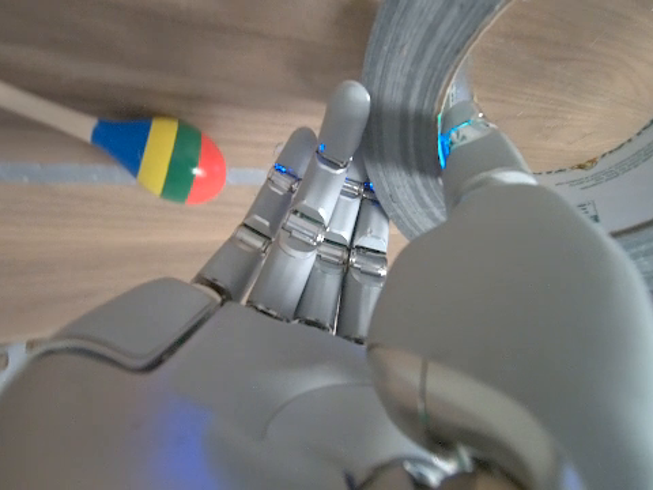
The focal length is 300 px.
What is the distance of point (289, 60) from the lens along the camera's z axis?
0.23 meters

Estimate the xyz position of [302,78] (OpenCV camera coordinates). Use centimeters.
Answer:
(-2.0, -12.1, 24.0)

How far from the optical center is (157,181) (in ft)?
0.64

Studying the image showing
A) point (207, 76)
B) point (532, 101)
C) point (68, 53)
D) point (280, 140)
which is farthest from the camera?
point (532, 101)

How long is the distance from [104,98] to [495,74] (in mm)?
334

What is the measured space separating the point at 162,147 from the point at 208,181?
0.125 ft

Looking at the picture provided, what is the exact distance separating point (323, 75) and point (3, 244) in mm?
289

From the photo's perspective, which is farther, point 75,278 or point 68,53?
point 75,278

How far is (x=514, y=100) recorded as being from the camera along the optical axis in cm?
33.9

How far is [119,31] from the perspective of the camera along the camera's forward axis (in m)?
0.17

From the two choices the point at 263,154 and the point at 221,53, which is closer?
the point at 221,53

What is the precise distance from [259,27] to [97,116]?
122 mm

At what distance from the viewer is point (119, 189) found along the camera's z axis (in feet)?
0.80

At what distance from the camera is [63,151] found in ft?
0.68

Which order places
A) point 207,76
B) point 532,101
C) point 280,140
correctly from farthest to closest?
point 532,101 > point 280,140 > point 207,76

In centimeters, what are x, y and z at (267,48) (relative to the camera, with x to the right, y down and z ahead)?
(-4.3, -12.8, 21.4)

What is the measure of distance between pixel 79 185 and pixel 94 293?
133mm

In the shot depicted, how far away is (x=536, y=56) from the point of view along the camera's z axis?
0.31m

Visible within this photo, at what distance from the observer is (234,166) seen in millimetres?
272

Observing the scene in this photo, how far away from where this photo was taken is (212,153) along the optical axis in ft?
0.73

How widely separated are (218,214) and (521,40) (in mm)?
324

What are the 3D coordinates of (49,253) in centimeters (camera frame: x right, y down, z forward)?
(-24.7, 0.7, 25.8)

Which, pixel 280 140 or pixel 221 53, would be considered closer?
pixel 221 53
